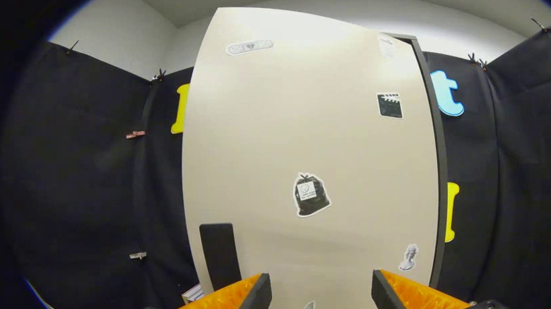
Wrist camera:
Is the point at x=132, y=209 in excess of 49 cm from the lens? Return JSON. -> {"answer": true}
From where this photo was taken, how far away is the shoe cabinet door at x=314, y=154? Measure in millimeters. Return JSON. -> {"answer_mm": 254}
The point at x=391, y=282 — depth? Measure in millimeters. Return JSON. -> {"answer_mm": 101}
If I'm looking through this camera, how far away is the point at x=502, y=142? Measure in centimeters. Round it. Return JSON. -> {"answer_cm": 59}
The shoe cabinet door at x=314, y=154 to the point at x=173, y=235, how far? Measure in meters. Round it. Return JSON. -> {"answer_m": 0.81}
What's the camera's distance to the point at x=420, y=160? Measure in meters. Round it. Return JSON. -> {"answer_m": 0.27}
